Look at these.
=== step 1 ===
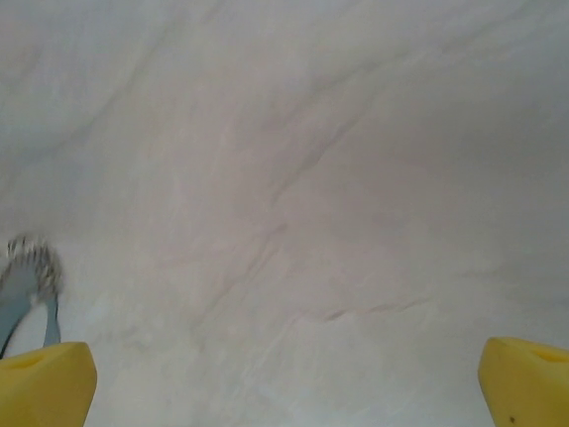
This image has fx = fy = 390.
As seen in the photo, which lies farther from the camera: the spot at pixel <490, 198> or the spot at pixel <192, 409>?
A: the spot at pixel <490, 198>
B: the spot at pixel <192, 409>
B

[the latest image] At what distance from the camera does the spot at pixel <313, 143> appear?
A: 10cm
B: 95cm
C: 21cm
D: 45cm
C

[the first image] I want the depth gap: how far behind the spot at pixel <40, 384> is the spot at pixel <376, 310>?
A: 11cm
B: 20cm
A

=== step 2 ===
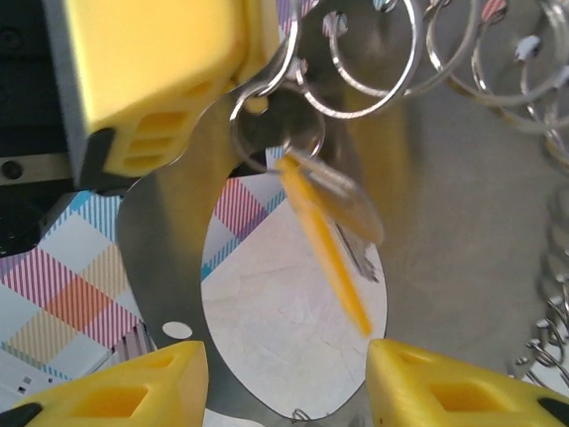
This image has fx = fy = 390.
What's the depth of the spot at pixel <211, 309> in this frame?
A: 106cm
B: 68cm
B

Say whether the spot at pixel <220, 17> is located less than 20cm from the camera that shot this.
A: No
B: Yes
B

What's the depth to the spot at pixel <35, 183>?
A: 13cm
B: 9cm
A

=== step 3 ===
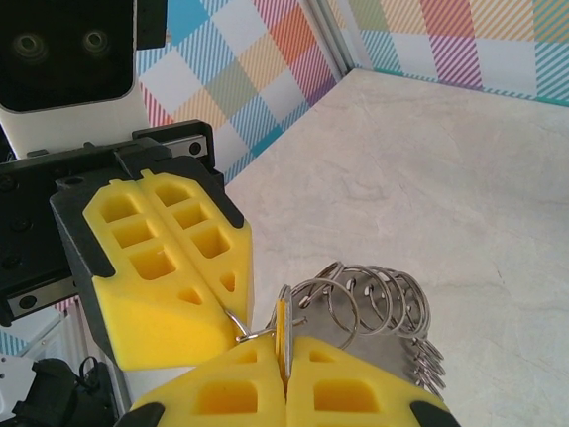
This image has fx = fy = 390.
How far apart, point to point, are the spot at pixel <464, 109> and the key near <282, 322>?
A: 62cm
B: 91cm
A

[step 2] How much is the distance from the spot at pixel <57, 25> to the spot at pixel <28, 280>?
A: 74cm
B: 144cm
A

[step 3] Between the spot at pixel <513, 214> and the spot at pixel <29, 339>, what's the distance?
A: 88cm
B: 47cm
A

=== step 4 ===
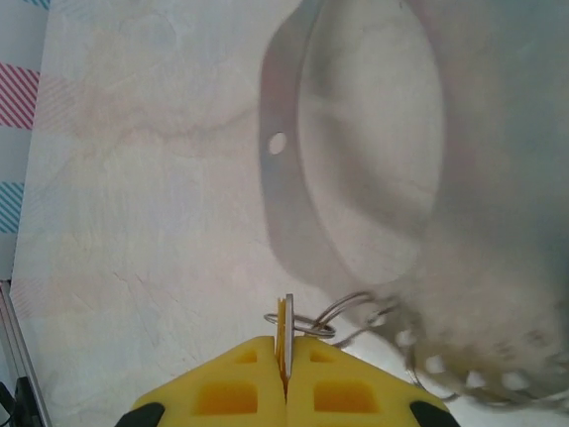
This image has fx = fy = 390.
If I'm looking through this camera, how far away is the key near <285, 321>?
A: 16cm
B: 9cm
B

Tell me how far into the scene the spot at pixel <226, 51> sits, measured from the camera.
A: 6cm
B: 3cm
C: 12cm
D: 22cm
D

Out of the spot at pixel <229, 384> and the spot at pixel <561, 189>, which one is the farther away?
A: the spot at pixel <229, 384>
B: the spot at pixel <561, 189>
B

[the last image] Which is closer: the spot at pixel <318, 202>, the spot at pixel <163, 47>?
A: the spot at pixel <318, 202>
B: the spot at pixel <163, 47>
A

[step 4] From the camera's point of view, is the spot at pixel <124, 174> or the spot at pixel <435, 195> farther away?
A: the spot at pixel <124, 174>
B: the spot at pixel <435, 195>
A

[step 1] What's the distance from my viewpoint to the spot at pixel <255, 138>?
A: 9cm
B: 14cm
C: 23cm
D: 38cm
C

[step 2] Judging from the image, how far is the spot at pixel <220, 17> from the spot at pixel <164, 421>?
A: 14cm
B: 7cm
B

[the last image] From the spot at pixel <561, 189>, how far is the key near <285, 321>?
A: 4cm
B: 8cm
B

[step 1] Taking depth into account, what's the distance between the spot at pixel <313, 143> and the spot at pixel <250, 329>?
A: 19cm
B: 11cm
B

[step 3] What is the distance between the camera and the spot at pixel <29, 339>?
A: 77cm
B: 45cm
A

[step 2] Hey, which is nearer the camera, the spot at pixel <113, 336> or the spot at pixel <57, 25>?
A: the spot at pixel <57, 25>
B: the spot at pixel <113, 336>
A

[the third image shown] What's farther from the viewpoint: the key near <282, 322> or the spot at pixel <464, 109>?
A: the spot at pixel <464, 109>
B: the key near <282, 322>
A

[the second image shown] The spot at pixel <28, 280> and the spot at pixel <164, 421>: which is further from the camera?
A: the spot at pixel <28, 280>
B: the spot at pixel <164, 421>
A

